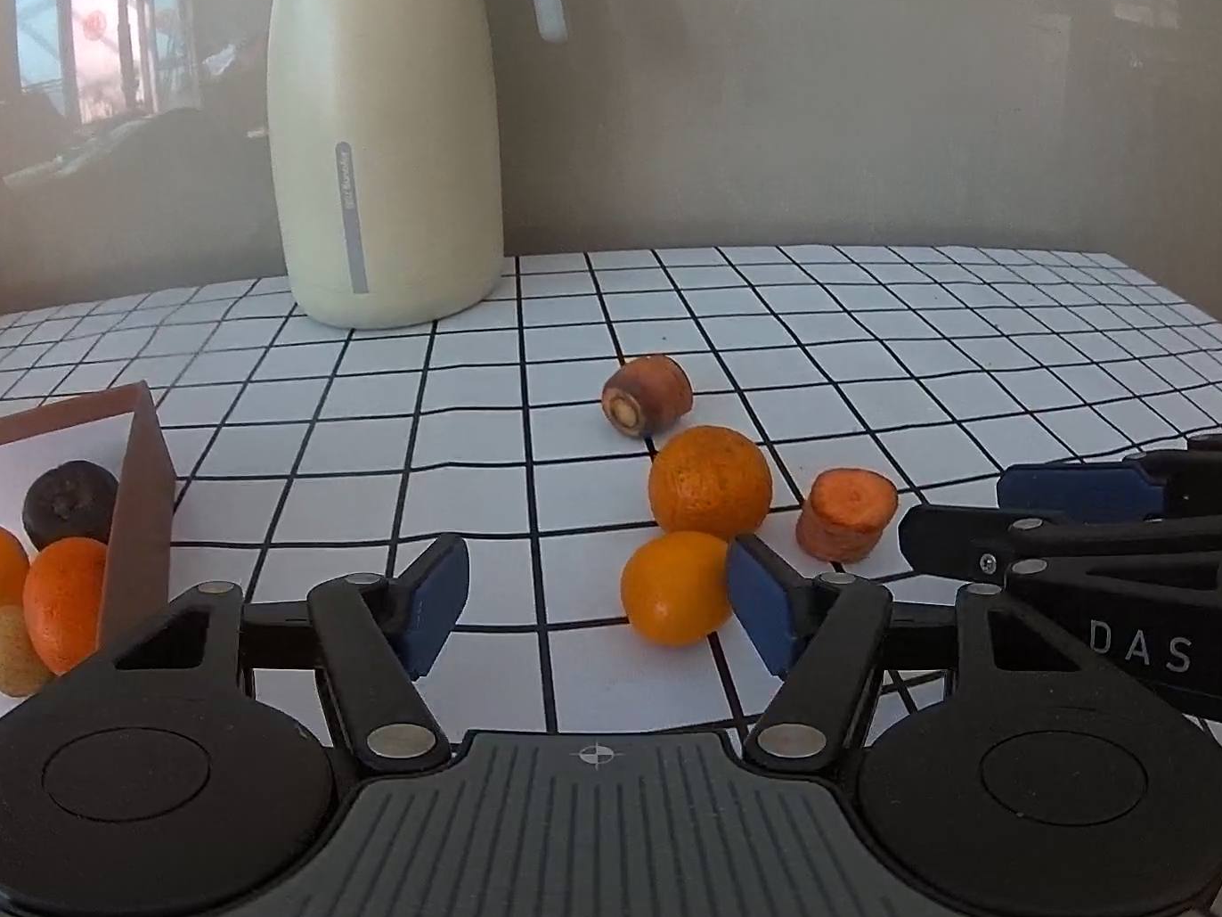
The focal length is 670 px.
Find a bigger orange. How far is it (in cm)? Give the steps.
Pixel: (709, 482)
Opposite edges: (649, 473), (772, 489)
Size in pixels = √((772 - 649)² + (489 - 473)²) = 124 px
Real size ≈ 3.9 cm
Distance from the camera = focal length × real size / size in pixels = 670 × 3.9 / 124 = 21.1 cm
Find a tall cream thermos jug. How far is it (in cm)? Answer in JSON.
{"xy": [382, 116], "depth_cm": 29.8}
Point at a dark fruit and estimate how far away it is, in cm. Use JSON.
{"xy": [70, 503], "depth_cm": 18.0}
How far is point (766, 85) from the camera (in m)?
0.444
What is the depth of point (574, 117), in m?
0.443
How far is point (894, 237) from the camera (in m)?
0.513
